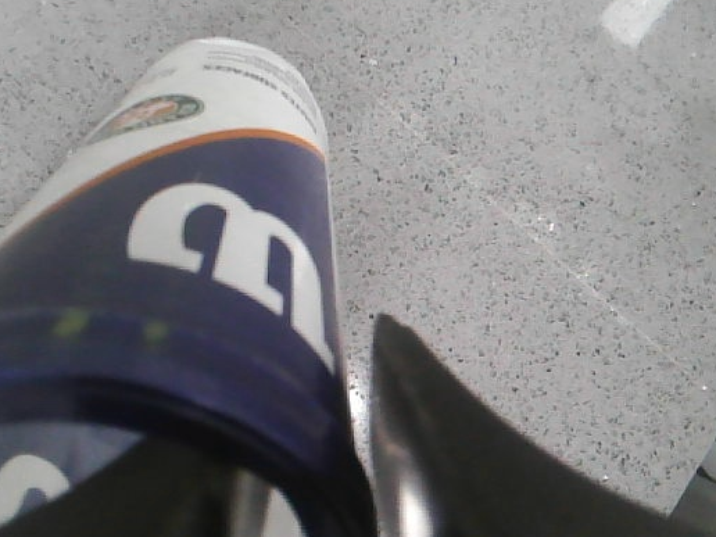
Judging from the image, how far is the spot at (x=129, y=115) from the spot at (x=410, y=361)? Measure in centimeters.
9.4cm
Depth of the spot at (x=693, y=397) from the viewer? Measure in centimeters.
32.8cm
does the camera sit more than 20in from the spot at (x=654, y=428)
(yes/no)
no
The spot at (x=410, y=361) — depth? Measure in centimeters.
10.6cm
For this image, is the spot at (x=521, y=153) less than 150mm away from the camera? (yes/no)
no
